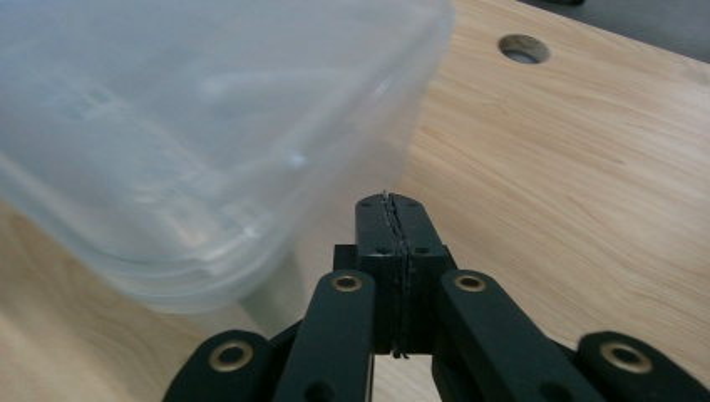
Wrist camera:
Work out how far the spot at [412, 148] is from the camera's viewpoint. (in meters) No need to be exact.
Roughly 0.28 meters.
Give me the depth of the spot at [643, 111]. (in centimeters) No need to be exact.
Roughly 31 centimeters.
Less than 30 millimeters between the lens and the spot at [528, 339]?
No.
